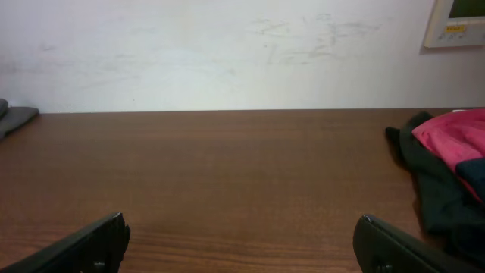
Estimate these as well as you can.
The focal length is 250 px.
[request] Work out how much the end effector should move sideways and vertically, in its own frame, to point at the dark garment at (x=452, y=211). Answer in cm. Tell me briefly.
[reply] Go 25.4 cm to the right and 13.4 cm down.
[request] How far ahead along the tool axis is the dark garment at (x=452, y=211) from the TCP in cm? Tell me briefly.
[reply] About 15.9 cm along the axis.
